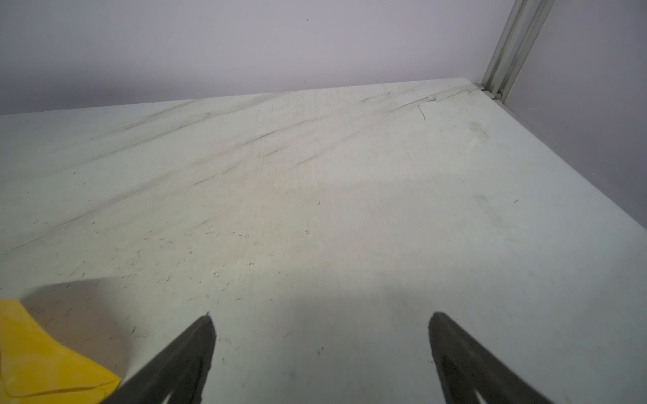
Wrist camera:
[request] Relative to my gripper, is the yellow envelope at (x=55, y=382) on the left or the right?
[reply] Left.
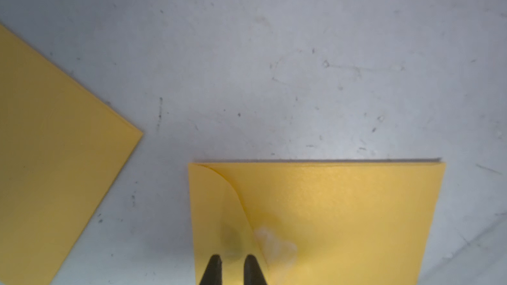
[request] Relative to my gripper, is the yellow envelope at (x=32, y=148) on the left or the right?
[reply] Left.
